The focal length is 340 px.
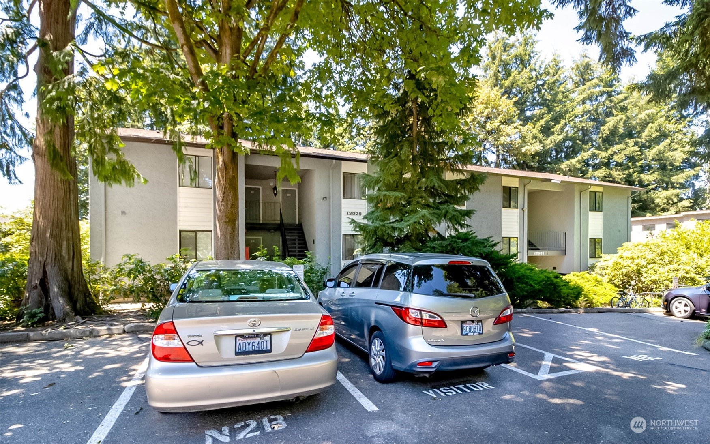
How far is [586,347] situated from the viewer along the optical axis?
6.43 m

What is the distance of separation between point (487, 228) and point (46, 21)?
19701 millimetres

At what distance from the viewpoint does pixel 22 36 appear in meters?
8.12

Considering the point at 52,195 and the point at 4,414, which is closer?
the point at 4,414

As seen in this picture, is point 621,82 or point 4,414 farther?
point 621,82

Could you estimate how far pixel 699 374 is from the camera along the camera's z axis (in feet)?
16.7

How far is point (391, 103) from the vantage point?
894 cm

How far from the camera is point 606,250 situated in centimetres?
2359

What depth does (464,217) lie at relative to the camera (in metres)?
9.90

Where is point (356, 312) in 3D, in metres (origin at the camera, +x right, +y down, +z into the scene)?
(0.02, 1.35, 5.15)

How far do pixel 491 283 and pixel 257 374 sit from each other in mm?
3130

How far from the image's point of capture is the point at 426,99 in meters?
8.02

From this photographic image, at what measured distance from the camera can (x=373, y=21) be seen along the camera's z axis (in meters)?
7.32

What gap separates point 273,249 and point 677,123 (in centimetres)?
4049

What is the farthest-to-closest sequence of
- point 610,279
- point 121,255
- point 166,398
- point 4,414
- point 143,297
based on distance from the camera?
point 610,279 → point 121,255 → point 143,297 → point 4,414 → point 166,398

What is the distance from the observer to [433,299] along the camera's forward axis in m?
4.06

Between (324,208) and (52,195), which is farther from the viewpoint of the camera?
(324,208)

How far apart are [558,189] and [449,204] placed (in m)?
16.3

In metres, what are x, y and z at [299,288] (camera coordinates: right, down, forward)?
(-0.68, 0.82, 4.20)

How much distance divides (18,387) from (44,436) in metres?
1.78

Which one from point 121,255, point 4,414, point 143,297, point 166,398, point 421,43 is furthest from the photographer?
point 121,255

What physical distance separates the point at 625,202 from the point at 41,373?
30.9 m

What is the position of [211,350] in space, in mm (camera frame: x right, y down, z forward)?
(-1260, 1125, 2996)
